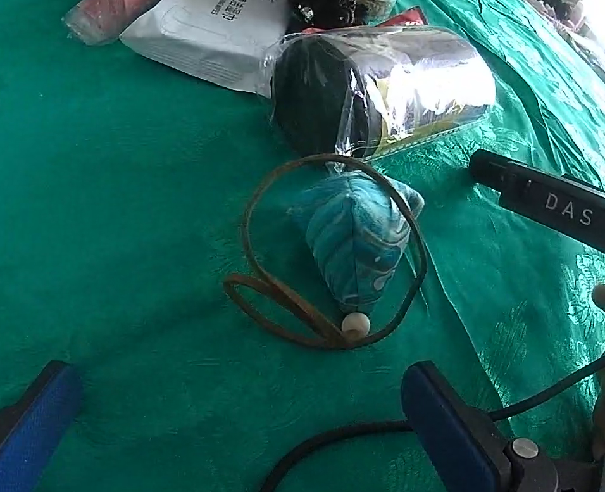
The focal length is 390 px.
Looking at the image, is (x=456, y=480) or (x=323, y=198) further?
(x=323, y=198)

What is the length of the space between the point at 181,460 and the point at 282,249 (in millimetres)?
81

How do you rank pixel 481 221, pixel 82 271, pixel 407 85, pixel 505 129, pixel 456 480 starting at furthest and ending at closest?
pixel 505 129 → pixel 481 221 → pixel 407 85 → pixel 82 271 → pixel 456 480

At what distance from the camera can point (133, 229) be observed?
0.13 metres

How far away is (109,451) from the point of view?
0.304 feet

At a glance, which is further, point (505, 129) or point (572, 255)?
point (505, 129)

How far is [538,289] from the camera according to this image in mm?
176

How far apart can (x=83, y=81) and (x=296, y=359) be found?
16.4 centimetres

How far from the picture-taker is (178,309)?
121mm

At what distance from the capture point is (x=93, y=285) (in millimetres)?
116

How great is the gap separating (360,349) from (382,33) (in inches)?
4.98

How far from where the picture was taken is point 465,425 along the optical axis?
0.262 feet

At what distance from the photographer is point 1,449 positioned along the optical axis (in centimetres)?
5.4

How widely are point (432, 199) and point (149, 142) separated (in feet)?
0.43

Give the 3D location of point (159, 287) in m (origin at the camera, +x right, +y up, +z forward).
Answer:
(-0.047, -0.014, 0.123)

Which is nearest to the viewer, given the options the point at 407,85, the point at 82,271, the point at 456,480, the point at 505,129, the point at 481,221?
the point at 456,480

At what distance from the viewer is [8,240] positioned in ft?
0.37

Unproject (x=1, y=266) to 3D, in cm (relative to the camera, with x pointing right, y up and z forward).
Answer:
(-10.5, -0.7, 10.7)

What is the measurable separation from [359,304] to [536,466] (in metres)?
0.08

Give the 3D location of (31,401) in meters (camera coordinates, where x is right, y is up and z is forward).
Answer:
(-0.064, -0.038, 0.072)

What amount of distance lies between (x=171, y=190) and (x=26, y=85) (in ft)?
0.35

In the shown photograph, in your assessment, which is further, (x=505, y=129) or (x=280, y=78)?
(x=505, y=129)

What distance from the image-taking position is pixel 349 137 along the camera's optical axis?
13.1cm
